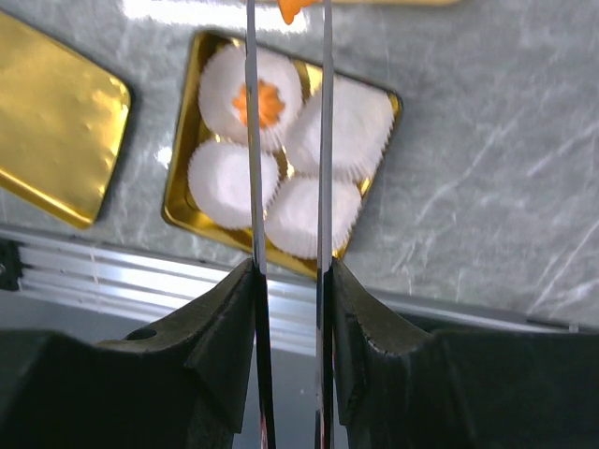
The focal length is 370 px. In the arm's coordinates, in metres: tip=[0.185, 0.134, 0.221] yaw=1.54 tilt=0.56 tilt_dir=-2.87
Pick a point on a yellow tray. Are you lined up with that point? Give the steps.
Yellow tray: pixel (63, 105)
Where the gripper would land: (342, 169)
Gap right in the image: about -0.286 m
Gap up in the image: about 0.054 m
Image right, in the arm's axes = (cos(yaw), sin(yaw)) = (cos(1.54), sin(1.54)) = (0.031, 1.000)
Image up, in the arm's axes = (-sin(yaw), cos(yaw)) = (-1.000, 0.031)
Move = gap right * image right + gap up * image up = -0.286 * (0.031, 1.000) + 0.054 * (-1.000, 0.031) = (-0.063, -0.284) m
New position = tip + move = (0.185, 0.134) + (-0.063, -0.284) = (0.122, -0.150) m
Distance to move = sqrt((-0.063)^2 + (-0.284)^2) = 0.291 m
Lined up (within 0.02 m)? 0.291 >= 0.02, so no
